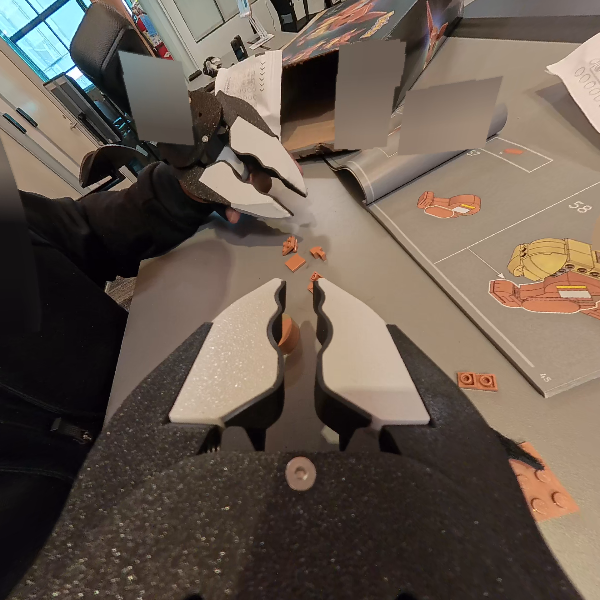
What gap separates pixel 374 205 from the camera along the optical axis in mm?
234

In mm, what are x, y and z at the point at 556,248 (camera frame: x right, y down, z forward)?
(154, -31, 152)

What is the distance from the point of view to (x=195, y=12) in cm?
436.1

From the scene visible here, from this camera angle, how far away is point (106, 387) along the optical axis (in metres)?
0.25

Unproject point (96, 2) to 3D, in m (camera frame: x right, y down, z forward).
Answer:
(-0.124, -0.181, 0.153)

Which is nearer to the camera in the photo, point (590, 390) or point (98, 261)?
point (590, 390)

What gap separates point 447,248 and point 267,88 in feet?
1.14

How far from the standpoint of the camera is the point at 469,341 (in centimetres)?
14.6

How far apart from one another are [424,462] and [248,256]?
0.25 m

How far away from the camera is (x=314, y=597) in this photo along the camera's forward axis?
36 mm

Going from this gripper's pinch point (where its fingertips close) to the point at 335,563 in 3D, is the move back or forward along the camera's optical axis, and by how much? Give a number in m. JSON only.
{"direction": "back", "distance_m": 0.105}

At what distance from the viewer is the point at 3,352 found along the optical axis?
194mm

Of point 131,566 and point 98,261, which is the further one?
point 98,261

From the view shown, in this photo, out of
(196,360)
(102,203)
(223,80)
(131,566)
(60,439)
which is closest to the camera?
(131,566)

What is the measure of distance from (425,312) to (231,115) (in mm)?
234

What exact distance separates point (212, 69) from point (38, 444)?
2.30 metres

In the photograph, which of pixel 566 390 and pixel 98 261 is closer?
pixel 566 390

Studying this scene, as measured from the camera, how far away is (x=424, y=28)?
1.021ft

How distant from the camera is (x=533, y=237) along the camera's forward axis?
160 mm

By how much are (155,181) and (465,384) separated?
0.37 metres

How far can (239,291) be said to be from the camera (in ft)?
0.82

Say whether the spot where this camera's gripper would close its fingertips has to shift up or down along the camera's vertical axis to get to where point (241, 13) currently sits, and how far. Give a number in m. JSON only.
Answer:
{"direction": "up", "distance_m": 1.874}

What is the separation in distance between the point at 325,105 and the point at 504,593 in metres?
0.53

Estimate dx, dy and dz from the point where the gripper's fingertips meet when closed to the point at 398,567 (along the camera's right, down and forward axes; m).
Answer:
(0.016, 0.051, -0.105)

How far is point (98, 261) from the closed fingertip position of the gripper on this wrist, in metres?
0.35

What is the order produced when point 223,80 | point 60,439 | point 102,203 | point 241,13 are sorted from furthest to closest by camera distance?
point 241,13
point 223,80
point 102,203
point 60,439

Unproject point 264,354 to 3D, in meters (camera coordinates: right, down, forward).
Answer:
(-0.012, 0.018, 0.082)
